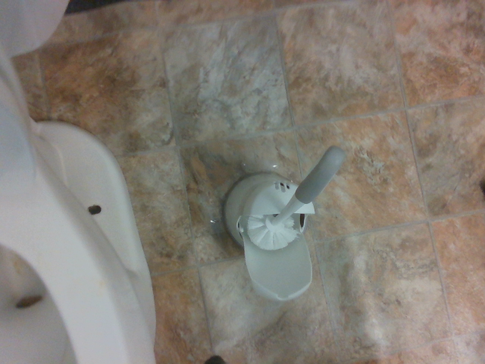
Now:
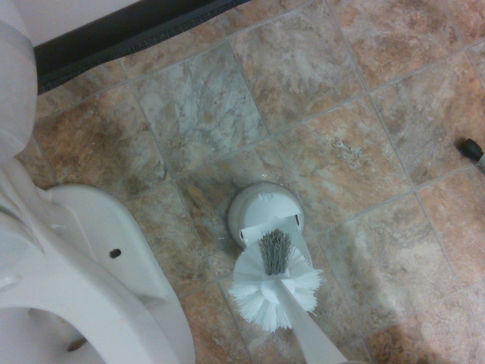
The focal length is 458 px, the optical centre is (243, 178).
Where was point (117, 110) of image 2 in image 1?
[137, 56]
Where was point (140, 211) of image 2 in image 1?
[134, 171]
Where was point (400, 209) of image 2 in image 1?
[409, 238]
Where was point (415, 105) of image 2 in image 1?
[450, 134]
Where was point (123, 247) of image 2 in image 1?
[105, 205]
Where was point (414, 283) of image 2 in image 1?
[406, 320]
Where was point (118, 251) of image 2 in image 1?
[98, 208]
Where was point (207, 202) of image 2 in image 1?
[208, 180]
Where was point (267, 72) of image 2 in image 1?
[308, 59]
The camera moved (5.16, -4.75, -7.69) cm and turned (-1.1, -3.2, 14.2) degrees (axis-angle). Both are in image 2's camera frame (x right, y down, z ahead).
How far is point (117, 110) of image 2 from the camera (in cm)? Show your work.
Match in image 1: (137, 56)
Lens distortion: small
Corrected for the turn = (137, 56) rotated by (1.1, 3.2, -14.2) degrees = (136, 75)
Shift in y = 75 - 110 = -35 px
Pixels from centre = 75 - 178 = -103 px
Depth = (focal length × move down - pixels from centre × move ahead) / shift = (458 × (-4.75) - (-103) × (-7.69)) / (-35) = (-2175.5 - 792.07) / (-35) = -2967.57 / (-35) = 84.8 cm
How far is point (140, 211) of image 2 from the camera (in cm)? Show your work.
Match in image 1: (134, 171)
Lens distortion: small
Corrected for the turn = (134, 171) rotated by (1.1, 3.2, -14.2) degrees = (161, 186)
Shift in y = 186 - 211 = -25 px
Pixels from centre = 186 - 178 = 8 px
Depth = (focal length × move down - pixels from centre × move ahead) / shift = (458 × (-4.75) - 8 × (-7.69)) / (-25) = (-2175.5 - (-61.52)) / (-25) = -2113.98 / (-25) = 84.6 cm
